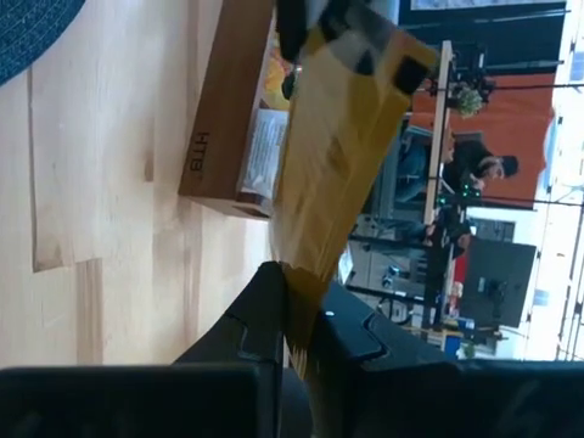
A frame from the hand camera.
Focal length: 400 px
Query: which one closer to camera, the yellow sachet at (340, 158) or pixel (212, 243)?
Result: The yellow sachet at (340, 158)
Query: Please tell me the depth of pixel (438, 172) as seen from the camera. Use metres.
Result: 2.840 m
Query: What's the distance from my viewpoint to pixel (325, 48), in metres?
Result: 0.081 m
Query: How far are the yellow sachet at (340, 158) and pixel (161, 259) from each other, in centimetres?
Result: 23.3 cm
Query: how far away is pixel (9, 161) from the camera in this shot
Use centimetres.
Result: 17.1 cm
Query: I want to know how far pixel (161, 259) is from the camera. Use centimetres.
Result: 27.9 cm
